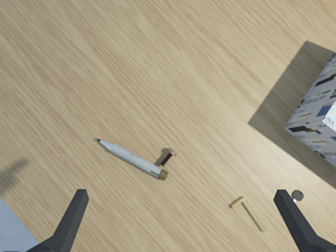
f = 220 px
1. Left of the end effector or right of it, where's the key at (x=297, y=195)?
right
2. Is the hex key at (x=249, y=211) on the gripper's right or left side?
right
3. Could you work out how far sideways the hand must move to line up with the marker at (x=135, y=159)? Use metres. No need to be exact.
left: 0.06 m
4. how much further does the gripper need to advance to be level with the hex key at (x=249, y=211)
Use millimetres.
164 mm
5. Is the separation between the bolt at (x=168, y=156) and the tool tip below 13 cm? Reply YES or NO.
NO
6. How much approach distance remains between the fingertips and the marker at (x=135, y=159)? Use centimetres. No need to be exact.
21 cm
